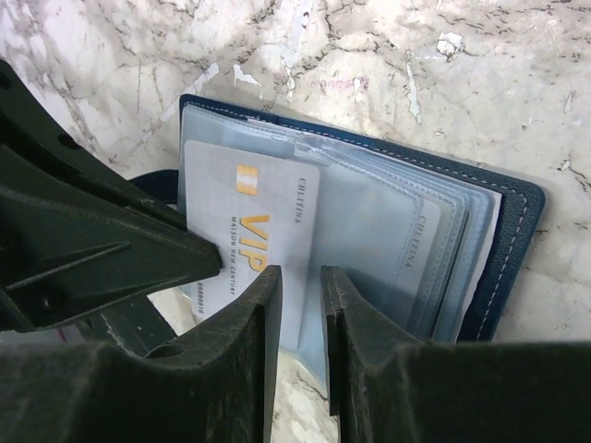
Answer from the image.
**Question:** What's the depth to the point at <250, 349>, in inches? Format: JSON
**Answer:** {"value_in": 3.3}

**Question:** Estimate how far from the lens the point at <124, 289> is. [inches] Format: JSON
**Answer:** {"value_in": 6.8}

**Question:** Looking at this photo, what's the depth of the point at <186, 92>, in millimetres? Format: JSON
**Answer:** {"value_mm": 217}

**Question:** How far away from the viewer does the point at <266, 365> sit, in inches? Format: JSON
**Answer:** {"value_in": 4.0}

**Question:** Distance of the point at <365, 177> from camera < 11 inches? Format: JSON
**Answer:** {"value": true}

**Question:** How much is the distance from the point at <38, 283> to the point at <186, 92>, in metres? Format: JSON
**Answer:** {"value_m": 0.116}

